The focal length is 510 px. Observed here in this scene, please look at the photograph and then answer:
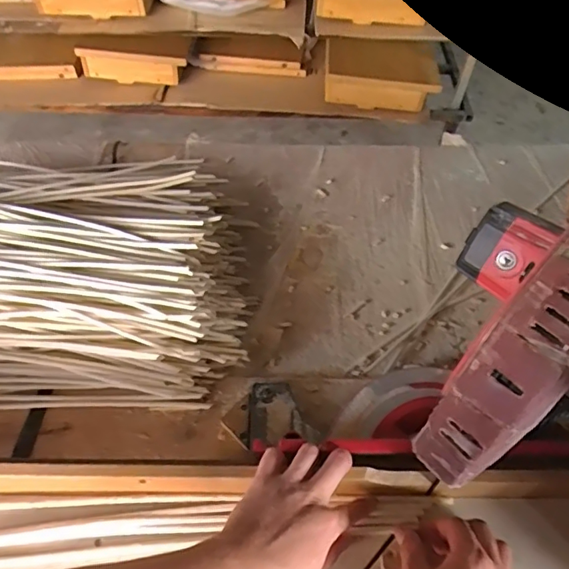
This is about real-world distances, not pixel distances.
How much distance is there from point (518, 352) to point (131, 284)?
536 millimetres

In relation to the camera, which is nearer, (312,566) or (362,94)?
(312,566)

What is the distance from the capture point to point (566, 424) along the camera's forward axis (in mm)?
622

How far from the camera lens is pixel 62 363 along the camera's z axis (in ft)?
2.30

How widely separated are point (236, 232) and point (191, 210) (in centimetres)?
8.6

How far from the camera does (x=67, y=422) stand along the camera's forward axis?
67.2 cm

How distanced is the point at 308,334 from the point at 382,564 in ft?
1.20

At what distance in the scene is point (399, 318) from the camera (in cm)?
80.6

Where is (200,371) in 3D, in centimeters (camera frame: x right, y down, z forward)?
(-11.3, 11.7, 69.0)

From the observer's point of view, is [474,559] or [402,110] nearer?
[474,559]

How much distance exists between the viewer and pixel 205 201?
907 mm

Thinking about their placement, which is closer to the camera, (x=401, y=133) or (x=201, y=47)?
(x=201, y=47)

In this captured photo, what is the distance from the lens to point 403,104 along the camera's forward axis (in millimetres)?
1855

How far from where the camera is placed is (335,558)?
1.519 feet

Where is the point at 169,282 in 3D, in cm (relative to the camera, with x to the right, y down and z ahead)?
(-15.8, -0.2, 70.2)

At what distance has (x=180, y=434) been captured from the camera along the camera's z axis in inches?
26.34

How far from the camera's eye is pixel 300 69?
2.00 metres

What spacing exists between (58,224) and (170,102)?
130.6 centimetres

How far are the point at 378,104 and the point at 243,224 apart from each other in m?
1.18

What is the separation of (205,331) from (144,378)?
10.3 cm

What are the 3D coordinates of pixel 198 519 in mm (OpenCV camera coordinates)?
(-83, 226, 492)

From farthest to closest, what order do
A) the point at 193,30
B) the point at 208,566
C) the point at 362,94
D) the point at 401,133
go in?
1. the point at 401,133
2. the point at 362,94
3. the point at 193,30
4. the point at 208,566

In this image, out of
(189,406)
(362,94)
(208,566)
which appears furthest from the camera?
(362,94)
